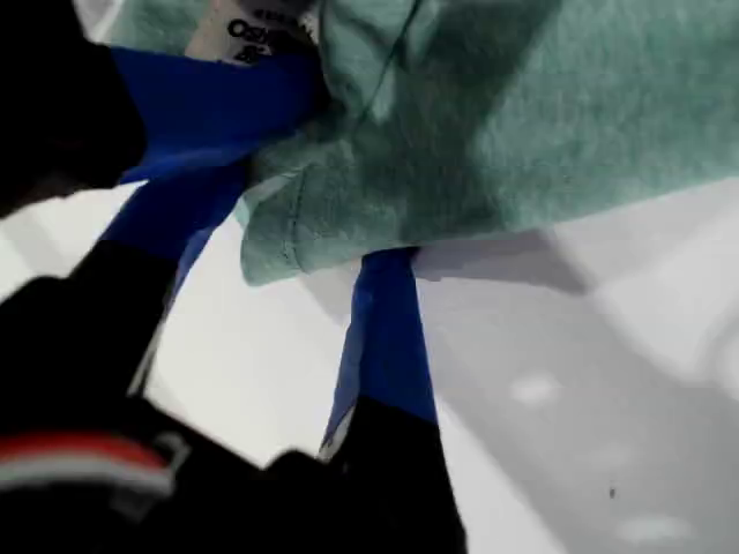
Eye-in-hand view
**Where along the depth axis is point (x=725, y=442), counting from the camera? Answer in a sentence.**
Looking through the camera, point (x=725, y=442) is about 0.115 meters away.

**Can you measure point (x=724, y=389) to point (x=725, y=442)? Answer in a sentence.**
The segment joining point (x=724, y=389) and point (x=725, y=442) has a length of 0.014 meters.

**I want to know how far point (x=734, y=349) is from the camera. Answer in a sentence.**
The camera sees point (x=734, y=349) at a depth of 0.103 meters.

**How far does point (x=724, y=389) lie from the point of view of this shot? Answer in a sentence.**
Point (x=724, y=389) appears at a camera distance of 0.108 meters.

